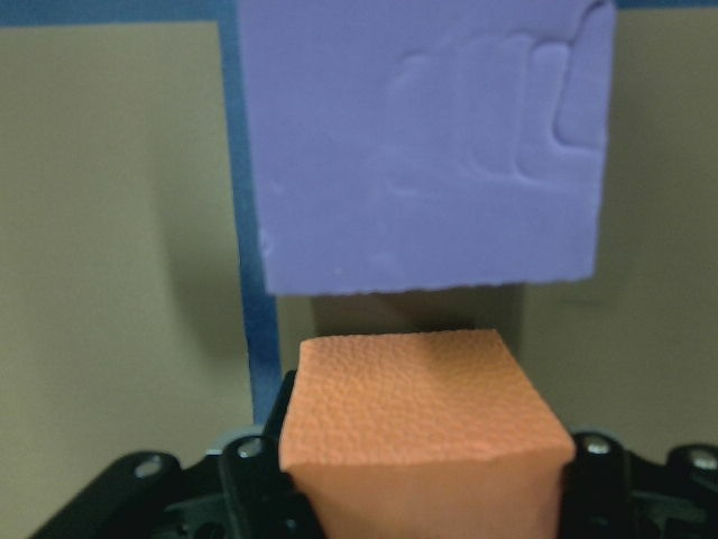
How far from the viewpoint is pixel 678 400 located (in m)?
0.167

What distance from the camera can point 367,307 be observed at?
15.8 cm

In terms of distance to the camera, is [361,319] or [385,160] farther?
[361,319]

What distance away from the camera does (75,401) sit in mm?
165

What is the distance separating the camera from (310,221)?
0.293 feet

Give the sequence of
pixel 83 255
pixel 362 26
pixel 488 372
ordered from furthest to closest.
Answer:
pixel 83 255 → pixel 488 372 → pixel 362 26

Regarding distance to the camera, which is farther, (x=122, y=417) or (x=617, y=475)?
(x=122, y=417)

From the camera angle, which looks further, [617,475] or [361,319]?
[361,319]

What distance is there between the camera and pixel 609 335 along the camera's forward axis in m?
0.161

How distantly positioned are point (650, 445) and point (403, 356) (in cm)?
9.6

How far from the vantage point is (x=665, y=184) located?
0.150m

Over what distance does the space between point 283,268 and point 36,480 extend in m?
0.142

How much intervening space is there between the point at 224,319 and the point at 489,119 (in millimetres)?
104

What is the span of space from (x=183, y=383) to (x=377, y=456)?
87mm

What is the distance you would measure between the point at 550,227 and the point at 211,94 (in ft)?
0.324

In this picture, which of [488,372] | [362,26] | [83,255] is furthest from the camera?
[83,255]

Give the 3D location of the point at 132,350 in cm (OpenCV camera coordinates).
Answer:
(-7.2, 2.5, 16.1)

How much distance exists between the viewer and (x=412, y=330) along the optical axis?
0.524 ft

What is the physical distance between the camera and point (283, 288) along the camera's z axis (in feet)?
0.301

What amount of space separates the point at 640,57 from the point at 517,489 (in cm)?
11.9

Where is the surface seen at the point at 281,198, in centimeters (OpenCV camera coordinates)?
(-1.5, -1.2, 8.9)

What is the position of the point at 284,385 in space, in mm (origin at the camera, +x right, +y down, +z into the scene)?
(-21, 30, 133)

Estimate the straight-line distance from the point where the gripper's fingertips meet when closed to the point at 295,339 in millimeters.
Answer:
37

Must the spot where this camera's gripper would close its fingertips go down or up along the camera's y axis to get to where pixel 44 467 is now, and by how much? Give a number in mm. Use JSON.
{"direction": "down", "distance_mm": 27}

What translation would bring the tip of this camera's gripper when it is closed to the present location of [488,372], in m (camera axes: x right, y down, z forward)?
(0.018, -0.013, -0.030)

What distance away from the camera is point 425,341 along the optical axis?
14.5 cm

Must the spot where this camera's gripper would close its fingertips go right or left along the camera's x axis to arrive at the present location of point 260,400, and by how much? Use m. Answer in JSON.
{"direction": "left", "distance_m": 0.045}
